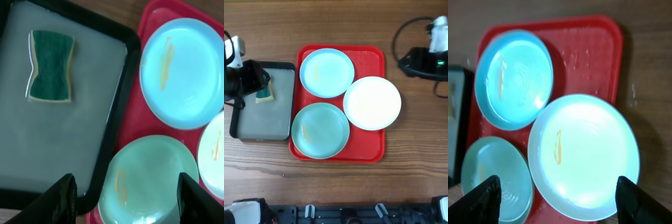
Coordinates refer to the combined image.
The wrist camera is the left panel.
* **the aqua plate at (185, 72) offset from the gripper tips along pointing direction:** 0.286 m
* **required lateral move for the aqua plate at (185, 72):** Right
